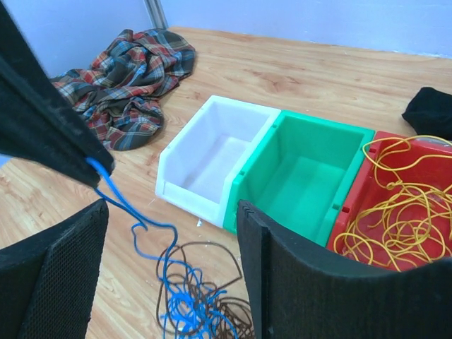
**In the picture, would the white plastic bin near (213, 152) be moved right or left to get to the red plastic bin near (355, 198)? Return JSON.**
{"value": "right"}

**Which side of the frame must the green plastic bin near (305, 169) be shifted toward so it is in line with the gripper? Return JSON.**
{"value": "left"}

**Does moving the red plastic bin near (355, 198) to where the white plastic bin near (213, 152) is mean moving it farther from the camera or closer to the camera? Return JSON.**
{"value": "farther"}

